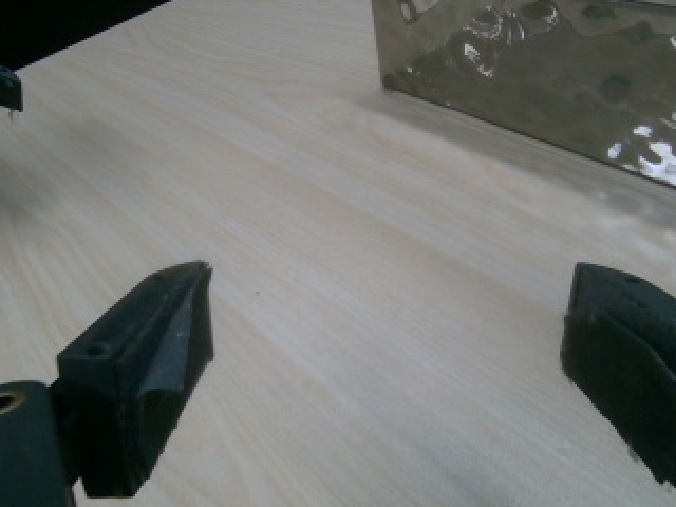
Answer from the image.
Q1. Camera-to-point at [374, 417] range?
A1. Approx. 16.2 cm.

Q2. How far off is the point at [358, 60] from whoever took this picture?
A2. Approx. 35.1 cm.

Q3. How far is the point at [279, 197] from where the picture was taken?
A3. Approx. 25.4 cm.

Q4. Check if the point at [524, 102] is closer to camera than the point at [172, 379]. Write 1 for yes and 0 for no.
A4. 0

Q5. how far apart the point at [172, 379] and the point at [374, 417]
A5. Approx. 9.9 cm.

Q6. Need depth of the point at [472, 482] from the camera.
A6. Approx. 14.3 cm.

Q7. Depth reading at the point at [153, 351]?
A7. Approx. 7.3 cm.

